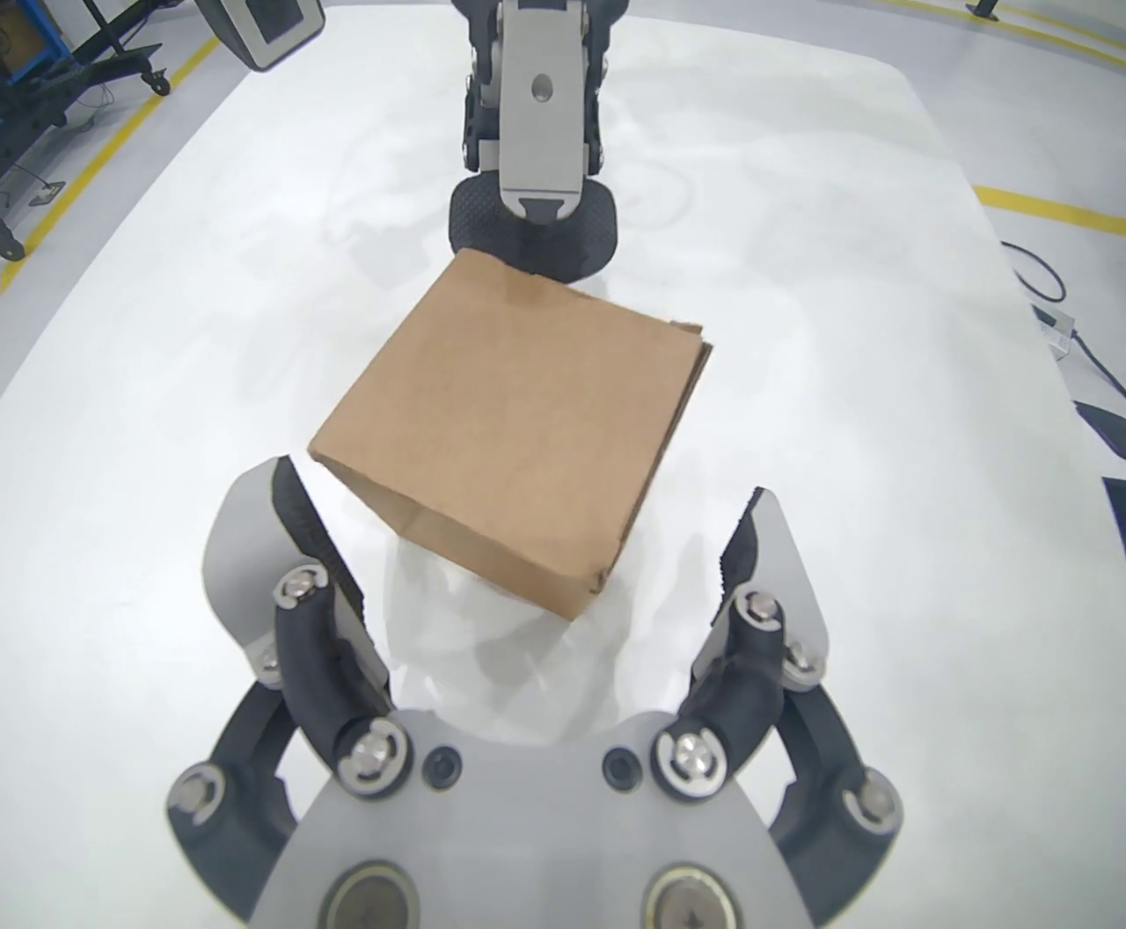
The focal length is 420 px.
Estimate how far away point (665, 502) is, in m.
0.18
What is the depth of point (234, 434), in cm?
19.6
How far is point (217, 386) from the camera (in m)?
0.21
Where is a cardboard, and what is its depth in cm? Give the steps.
Pixel: (506, 430)
Edge pixels: (379, 352), (649, 481)
Size in the image = sqrt((649 - 379)^2 + (481 - 352)^2) = 299 px
Real size ≈ 7.9 cm
Distance = focal length * real size / size in the image = 420 * 7.9 / 299 = 11.1 cm
